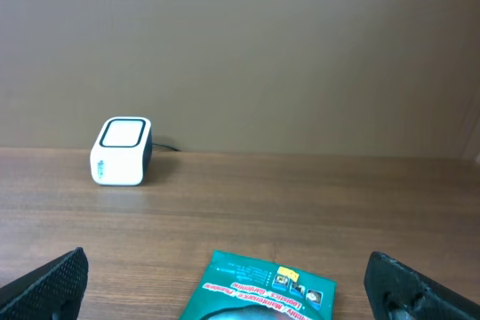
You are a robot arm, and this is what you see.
[request] Calculate the tool-frame translation, excluding approach, that aligns the gripper with the green packet. No need to be exact.
[reply] 2 cm right, 16 cm down
[request] Would the green packet remain out ahead of the end effector after it moves 8 cm forward?
[reply] yes
